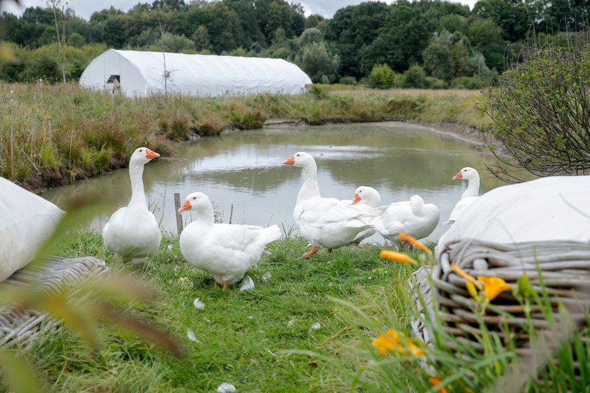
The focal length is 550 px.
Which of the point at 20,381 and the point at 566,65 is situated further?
the point at 566,65

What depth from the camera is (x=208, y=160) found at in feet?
46.0

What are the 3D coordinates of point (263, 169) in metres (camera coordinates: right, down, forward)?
(-0.72, -0.63, 12.59)

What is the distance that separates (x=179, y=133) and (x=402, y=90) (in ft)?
65.8

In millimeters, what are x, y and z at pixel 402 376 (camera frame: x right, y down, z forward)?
(430, 718, 2201)

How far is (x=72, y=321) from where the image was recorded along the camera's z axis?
47 centimetres

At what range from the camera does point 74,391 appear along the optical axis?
2379 millimetres

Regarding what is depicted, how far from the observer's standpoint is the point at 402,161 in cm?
1380

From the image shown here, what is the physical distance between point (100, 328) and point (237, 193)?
7.00 metres

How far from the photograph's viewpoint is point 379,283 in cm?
441

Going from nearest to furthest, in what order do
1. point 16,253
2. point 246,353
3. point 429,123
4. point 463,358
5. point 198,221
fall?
point 463,358 → point 16,253 → point 246,353 → point 198,221 → point 429,123

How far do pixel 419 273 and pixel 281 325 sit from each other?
109 cm

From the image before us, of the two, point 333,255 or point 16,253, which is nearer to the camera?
point 16,253

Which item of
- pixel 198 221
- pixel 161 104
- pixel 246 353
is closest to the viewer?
pixel 246 353

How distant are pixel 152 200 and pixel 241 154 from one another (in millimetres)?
6552

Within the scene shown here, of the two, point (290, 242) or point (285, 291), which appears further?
point (290, 242)

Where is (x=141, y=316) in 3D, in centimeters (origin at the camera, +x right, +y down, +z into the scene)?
(-92, 72, 331)

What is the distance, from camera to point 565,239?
68.6 inches

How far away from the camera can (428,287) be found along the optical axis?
268 centimetres

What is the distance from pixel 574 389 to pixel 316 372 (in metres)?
1.85

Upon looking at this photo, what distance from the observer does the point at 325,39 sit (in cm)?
5975

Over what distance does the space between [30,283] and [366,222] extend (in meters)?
4.69

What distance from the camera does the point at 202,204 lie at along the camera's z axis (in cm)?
450
